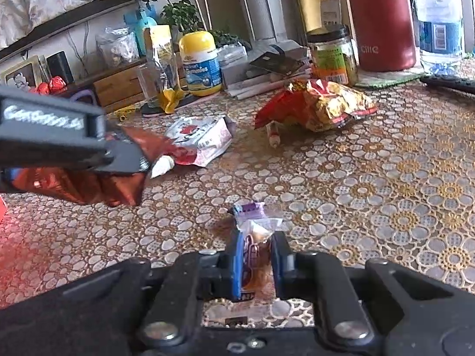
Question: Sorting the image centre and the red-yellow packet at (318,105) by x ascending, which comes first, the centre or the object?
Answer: the centre

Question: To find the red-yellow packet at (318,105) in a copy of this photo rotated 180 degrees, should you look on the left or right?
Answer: left

